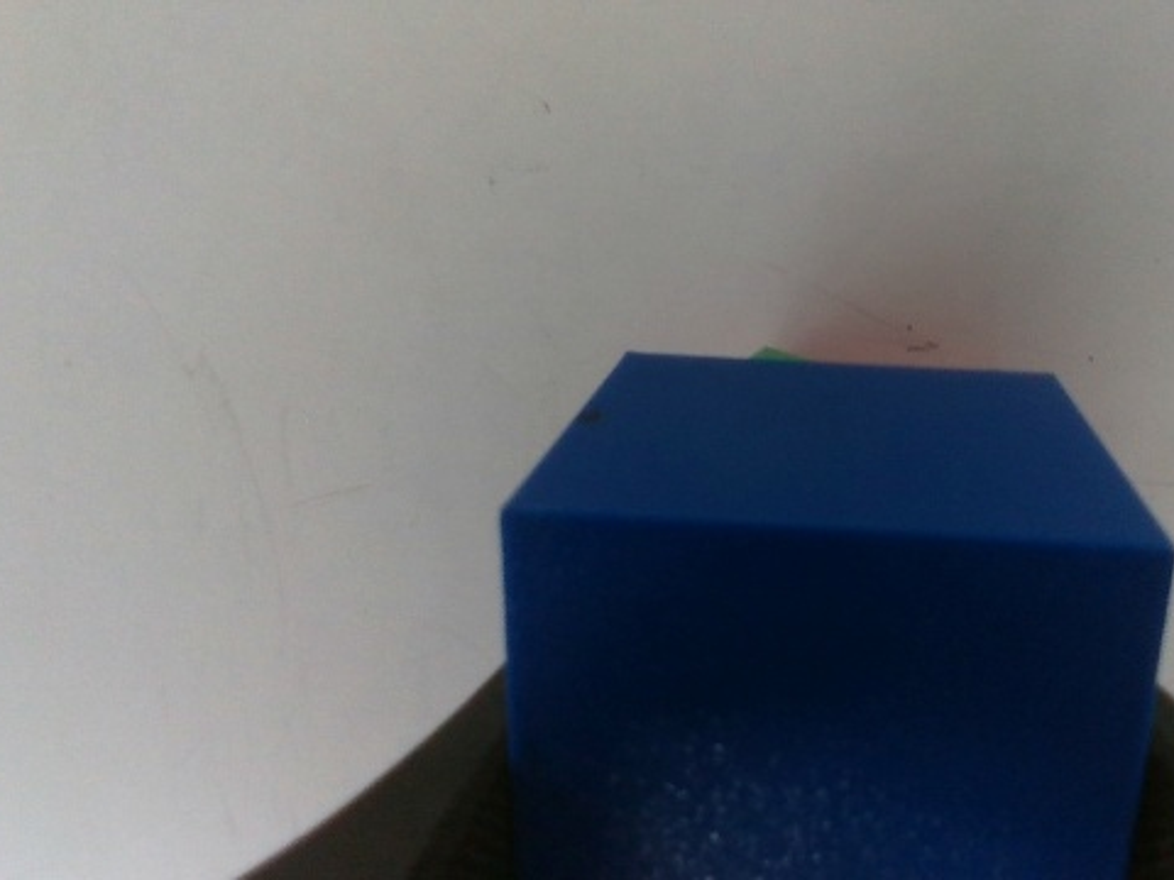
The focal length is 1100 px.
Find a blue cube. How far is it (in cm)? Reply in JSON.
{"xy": [837, 587], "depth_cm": 8.1}
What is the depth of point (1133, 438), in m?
0.218
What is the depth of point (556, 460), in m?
0.094
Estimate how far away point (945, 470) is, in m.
0.095
